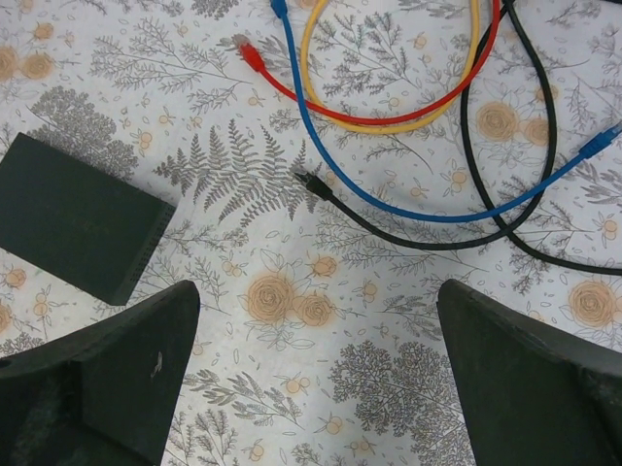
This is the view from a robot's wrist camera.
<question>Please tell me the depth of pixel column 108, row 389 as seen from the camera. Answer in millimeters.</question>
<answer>Its depth is about 88 mm.</answer>
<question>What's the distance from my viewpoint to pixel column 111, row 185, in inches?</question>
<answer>Depth: 14.7 in.</answer>
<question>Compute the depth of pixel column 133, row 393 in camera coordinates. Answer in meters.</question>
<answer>Depth: 0.099 m.</answer>
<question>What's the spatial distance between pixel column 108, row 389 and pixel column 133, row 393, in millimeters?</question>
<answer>Just about 13 mm.</answer>
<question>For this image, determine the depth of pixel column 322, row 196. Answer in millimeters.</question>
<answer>Its depth is about 377 mm.</answer>
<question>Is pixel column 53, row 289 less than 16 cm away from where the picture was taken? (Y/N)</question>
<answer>N</answer>
